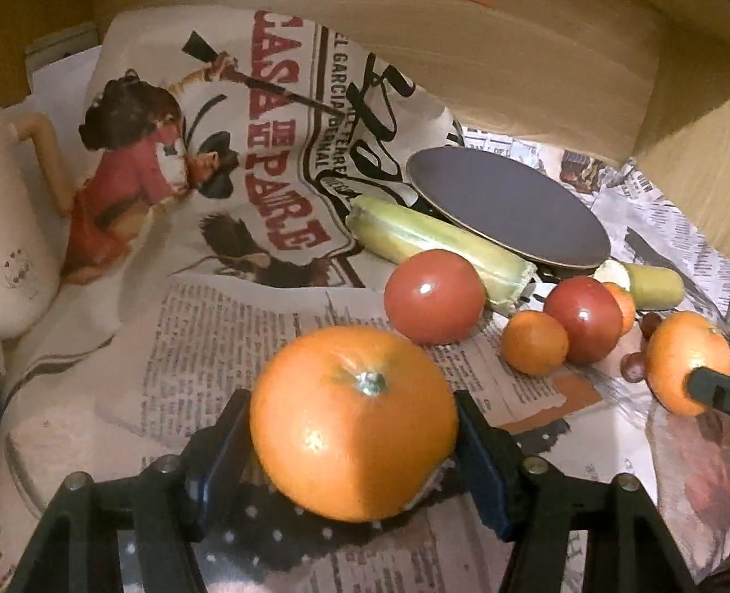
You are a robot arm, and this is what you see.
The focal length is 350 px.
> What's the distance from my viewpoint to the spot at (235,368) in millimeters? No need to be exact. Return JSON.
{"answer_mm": 139}
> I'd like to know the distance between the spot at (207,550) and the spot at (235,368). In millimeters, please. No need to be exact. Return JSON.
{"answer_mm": 78}
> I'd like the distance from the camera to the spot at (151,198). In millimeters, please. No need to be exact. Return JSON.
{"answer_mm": 216}
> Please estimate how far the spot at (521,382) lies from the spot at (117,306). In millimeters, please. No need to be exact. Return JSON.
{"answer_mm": 215}
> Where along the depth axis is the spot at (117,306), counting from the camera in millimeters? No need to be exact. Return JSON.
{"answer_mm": 148}
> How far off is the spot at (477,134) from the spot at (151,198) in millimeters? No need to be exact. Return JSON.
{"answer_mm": 372}
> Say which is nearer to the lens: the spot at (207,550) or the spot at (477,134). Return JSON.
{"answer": "spot at (207,550)"}
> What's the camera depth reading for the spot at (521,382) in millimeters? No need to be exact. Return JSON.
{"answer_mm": 160}
